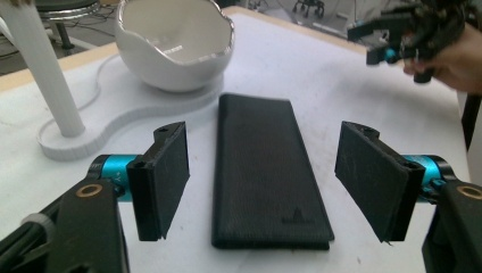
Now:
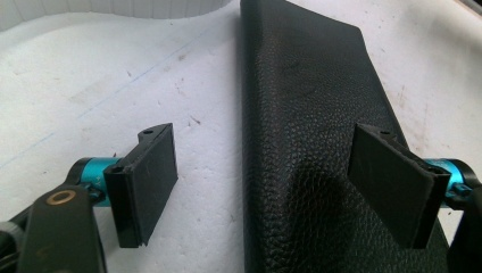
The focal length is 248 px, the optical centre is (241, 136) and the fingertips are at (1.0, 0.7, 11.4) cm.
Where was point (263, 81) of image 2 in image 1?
[226, 134]
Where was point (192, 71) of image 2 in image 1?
[194, 137]
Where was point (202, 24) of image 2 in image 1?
[200, 113]
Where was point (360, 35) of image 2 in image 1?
[289, 105]
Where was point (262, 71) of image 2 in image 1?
[225, 131]
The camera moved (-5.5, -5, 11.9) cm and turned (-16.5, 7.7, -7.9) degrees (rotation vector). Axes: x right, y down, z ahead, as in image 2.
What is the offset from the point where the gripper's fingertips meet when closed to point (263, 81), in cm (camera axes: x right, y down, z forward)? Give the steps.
Match in image 1: (226, 134)
Lens distortion: small
With the camera's turn undone = (226, 134) rotated by (16.5, -7.7, 7.9) degrees = (196, 55)
Shift in x = 196 - 263 = -67 px
Pixels from centre = 196 - 241 = -45 px
Depth = (focal length · move right - pixels from centre · move ahead) / shift = (248 · (-5.5) - (-45) · 11.9) / (-67) = (-1364 - (-535.5)) / (-67) = -828.5 / (-67) = 12.4 cm
Right of the camera = (x - centre x) · depth / focal length = (263 - 241) · 12.4 / 248 = 1.1 cm
Down from the camera = (y - centre y) · depth / focal length = (81 - 136) · 12.4 / 248 = -2.8 cm
Offset = (right, down, depth) - fingertips = (1.1, -2.8, 12.4) - (1.0, 0.7, 11.4) = (0.1, -3.5, 1.0) cm
Between the fingers? no
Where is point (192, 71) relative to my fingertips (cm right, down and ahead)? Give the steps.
Match in image 1: (194, 137)
Lens distortion: small
With the camera's turn undone = (194, 137) rotated by (16.5, -7.7, 7.9) degrees = (161, 53)
Shift in x = 161 - 192 = -31 px
Pixels from centre = 161 - 241 = -80 px
Depth = (focal length · move right - pixels from centre · move ahead) / shift = (248 · (-5.5) - (-80) · 11.9) / (-31) = (-1364 - (-952)) / (-31) = -412 / (-31) = 13.3 cm
Right of the camera = (x - centre x) · depth / focal length = (192 - 241) · 13.3 / 248 = -2.6 cm
Down from the camera = (y - centre y) · depth / focal length = (71 - 136) · 13.3 / 248 = -3.5 cm
Offset = (right, down, depth) - fingertips = (-2.6, -3.5, 13.3) - (1.0, 0.7, 11.4) = (-3.6, -4.2, 1.9) cm
Between the fingers? no
